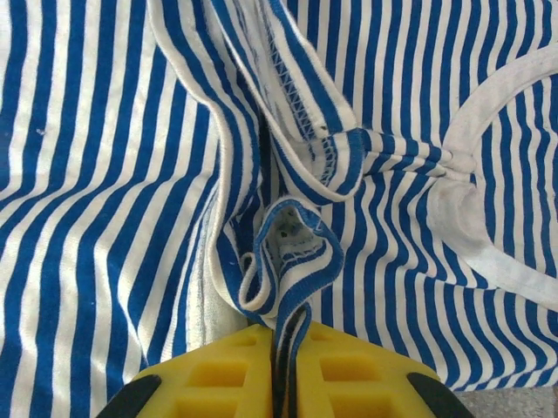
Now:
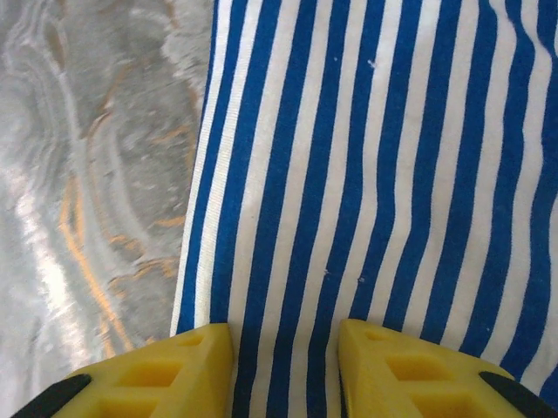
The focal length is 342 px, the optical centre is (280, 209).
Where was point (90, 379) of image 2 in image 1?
on the gripper
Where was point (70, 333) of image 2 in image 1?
out of view
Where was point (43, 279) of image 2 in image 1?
out of view
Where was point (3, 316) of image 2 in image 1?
out of view
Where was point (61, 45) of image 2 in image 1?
out of view
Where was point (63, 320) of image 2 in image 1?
out of view
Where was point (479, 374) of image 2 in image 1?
on the gripper
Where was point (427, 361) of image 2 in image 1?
on the gripper
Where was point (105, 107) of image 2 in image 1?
out of view
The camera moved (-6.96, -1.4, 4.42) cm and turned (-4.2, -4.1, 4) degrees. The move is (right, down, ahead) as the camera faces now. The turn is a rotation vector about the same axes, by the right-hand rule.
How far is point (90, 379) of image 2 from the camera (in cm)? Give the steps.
In image 1: it moves with the camera, so can't triangulate
Depth ≈ 6.3 cm
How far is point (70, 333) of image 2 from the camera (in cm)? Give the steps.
In image 1: out of view, so can't triangulate
Depth ≈ 9.6 cm
